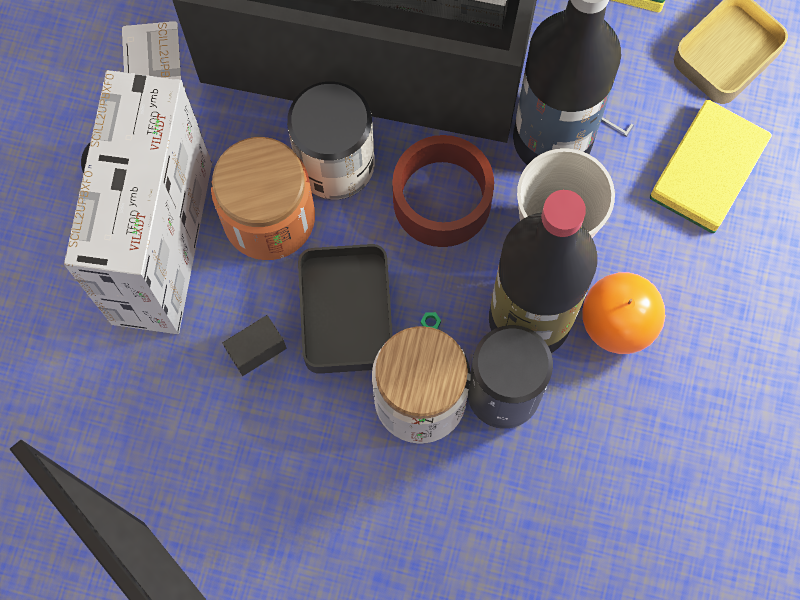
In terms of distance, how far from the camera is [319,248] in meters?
1.31

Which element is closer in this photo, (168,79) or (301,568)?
(168,79)

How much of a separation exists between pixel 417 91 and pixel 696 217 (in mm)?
282

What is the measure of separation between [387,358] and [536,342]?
0.12 m

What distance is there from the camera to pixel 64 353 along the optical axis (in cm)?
130.9

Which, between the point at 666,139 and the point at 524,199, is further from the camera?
the point at 666,139

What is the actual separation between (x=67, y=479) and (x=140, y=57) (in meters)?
0.65

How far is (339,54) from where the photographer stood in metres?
1.25

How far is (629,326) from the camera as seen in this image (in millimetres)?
1248

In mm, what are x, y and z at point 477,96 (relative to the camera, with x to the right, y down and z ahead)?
(69, -180, 1274)

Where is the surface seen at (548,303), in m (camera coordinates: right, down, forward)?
(0.116, 0.003, 1.126)

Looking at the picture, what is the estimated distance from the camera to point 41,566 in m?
1.26

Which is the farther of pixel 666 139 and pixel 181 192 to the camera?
pixel 666 139

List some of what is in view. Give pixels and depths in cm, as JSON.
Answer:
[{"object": "box", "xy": [140, 203], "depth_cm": 114.5}, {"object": "can", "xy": [509, 376], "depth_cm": 117.6}]

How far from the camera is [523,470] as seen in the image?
4.191 feet

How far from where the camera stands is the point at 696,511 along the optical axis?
1.27 metres

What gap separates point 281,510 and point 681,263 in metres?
0.43

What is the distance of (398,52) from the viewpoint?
1.22 m
